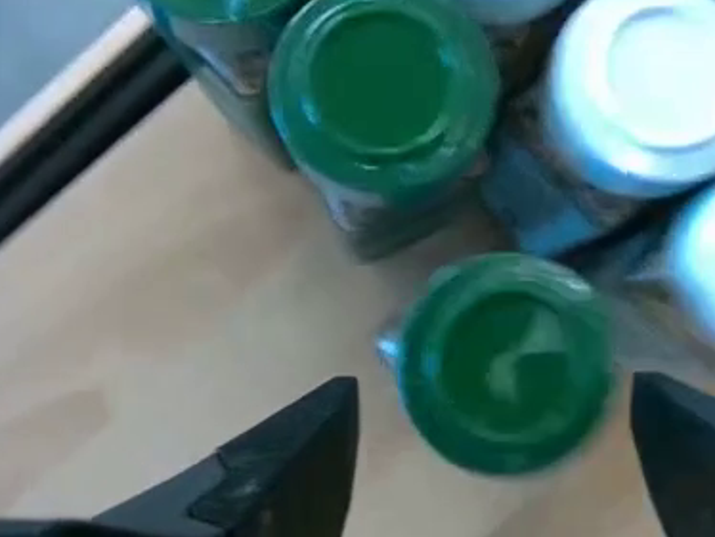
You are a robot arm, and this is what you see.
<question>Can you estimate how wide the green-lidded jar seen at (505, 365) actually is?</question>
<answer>1.7 inches</answer>
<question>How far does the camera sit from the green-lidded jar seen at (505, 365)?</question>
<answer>4.7 inches</answer>
